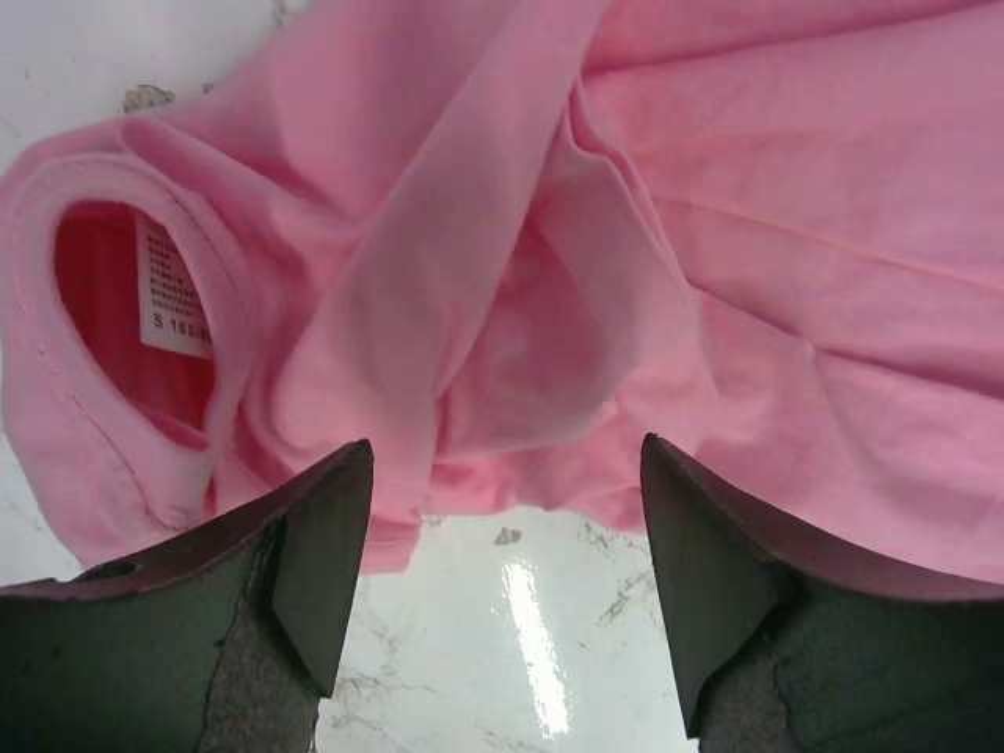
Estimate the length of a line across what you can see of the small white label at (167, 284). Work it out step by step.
Real size ~ 1.2 cm
Edge pixels: (138, 286), (193, 284)
Size in the image = sqrt((193 - 138)**2 + (286 - 284)**2) = 55 px
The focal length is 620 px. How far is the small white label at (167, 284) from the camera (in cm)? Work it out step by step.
Distance = focal length * real size / size in the image = 620 * 1.2 / 55 = 13.5 cm
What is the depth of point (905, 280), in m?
0.19
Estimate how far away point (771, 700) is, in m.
0.08
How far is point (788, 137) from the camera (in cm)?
17.2
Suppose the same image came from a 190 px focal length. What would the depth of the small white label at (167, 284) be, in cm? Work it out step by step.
Distance = focal length * real size / size in the image = 190 * 1.2 / 55 = 4.1 cm
